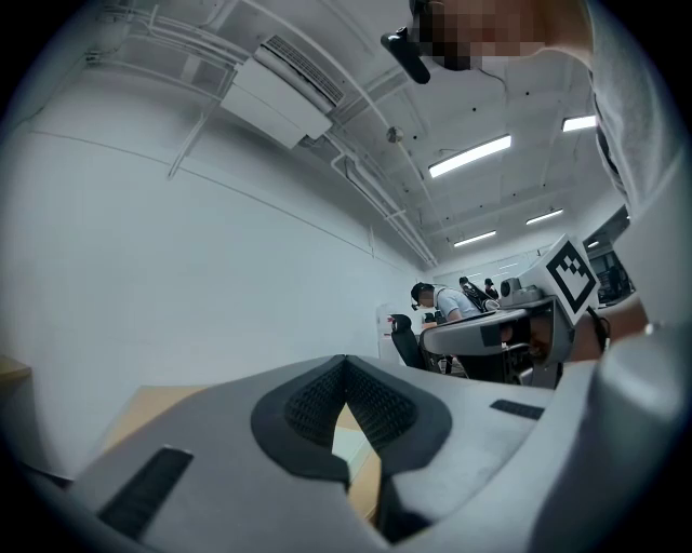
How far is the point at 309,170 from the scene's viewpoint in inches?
79.14

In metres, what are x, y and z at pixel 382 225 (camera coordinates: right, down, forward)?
(0.815, -1.112, 3.487)

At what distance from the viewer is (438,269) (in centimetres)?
554.8

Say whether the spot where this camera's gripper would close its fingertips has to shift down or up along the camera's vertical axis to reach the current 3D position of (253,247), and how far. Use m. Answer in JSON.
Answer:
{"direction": "up", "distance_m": 0.268}

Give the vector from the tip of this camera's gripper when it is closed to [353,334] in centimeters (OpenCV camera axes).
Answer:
(8.1, 64.9, 175.5)

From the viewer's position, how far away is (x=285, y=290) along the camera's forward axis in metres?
1.328

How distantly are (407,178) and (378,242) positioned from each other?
159.1 centimetres

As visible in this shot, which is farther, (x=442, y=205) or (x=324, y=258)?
(x=442, y=205)

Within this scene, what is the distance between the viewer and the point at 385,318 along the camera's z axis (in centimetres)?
228.1

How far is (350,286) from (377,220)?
1.969m

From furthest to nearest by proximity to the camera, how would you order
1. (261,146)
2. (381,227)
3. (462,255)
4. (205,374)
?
(462,255) → (381,227) → (261,146) → (205,374)

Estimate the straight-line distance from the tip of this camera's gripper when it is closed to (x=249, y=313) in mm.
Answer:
1174

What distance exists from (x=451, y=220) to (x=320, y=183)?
4.427 meters

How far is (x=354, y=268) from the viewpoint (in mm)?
2213

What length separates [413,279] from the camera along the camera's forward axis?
447.6 centimetres

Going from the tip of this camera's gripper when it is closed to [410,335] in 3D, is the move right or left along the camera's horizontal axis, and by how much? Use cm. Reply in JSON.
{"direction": "right", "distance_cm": 63.8}

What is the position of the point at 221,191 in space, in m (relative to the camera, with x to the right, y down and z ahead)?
(-0.980, -0.660, 1.022)

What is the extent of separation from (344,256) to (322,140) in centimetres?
144.6

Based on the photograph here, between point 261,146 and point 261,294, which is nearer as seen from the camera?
point 261,294

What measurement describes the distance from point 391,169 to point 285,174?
199.0 cm

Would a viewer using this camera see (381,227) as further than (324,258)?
Yes

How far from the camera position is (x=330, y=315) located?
5.420 feet

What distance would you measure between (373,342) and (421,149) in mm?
3304

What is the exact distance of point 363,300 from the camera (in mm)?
2206

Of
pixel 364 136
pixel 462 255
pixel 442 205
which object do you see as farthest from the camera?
pixel 462 255

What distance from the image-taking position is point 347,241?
225.6 cm

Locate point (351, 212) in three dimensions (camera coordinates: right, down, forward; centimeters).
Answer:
(10.7, -104.3, 259.4)
